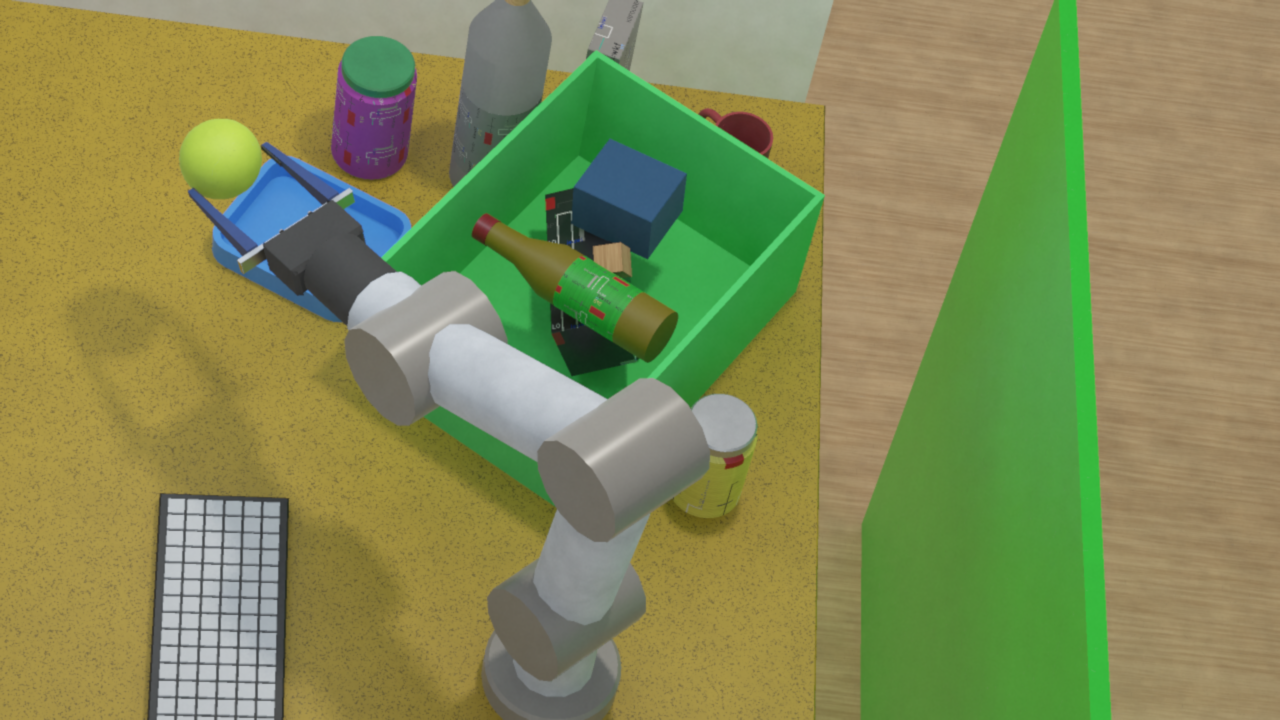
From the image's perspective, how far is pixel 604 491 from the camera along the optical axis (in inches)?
102.37

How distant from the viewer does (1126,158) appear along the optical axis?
185.10 inches

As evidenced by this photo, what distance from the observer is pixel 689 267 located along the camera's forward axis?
3.341 m

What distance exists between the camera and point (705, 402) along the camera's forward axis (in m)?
3.085

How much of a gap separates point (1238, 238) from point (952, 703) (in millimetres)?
1428

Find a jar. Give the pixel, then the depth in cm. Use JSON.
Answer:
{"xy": [727, 455], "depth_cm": 306.1}

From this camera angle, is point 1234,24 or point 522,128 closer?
point 522,128

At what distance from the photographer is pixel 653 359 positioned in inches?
122.71

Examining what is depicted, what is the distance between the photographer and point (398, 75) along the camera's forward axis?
3247mm

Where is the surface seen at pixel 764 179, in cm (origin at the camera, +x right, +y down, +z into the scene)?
(13.2, -19.2, 324.1)

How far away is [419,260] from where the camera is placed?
3161 mm

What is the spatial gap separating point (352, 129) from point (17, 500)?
0.552 metres

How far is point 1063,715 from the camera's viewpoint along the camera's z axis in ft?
9.577

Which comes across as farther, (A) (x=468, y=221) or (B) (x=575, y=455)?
(A) (x=468, y=221)

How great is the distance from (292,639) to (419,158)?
0.633 metres

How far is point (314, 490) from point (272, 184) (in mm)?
397

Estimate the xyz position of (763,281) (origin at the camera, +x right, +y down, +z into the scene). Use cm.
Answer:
(12.9, -8.2, 319.3)

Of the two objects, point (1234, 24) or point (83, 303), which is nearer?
point (83, 303)

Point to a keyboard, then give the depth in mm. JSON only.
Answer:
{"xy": [219, 608], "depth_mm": 2998}
